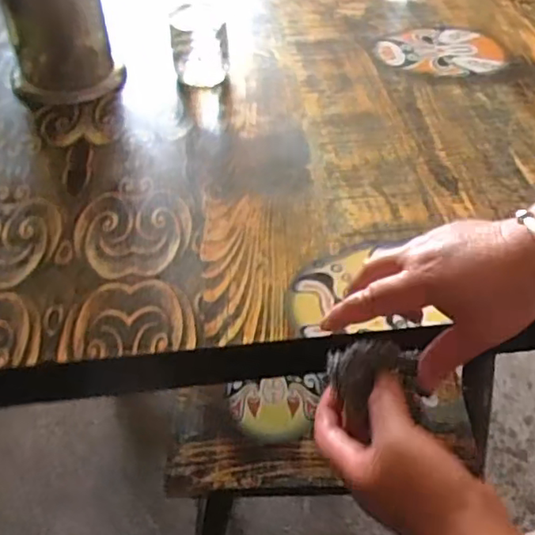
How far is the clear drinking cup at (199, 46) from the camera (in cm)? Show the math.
Endpoints: (195, 3), (204, 89)
True size ≈ 9.4 cm
Size in the image = √((204 - 195)² + (89 - 3)²) = 86 px
Focal length ≈ 600 px
Distance = focal length · true size / size in the image = 600 · 9.4 / 86 = 65.6 cm
